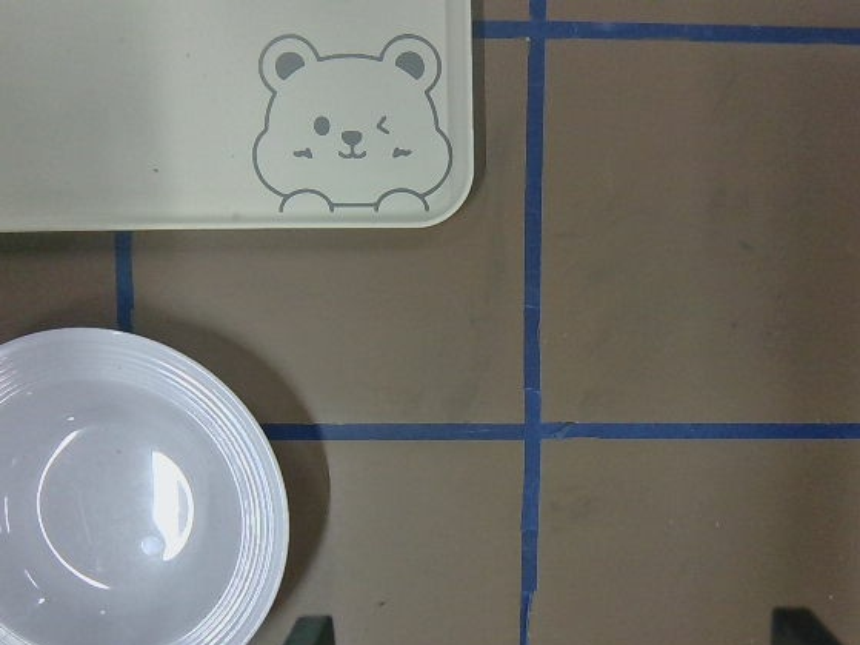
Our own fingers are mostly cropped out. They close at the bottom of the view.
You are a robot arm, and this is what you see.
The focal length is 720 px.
The left-right offset of the plate at (145, 501) with respect to the end effector is 22.4 cm left.
For the fingertips to be even with the plate at (145, 501), the arm must advance 26.7 cm.
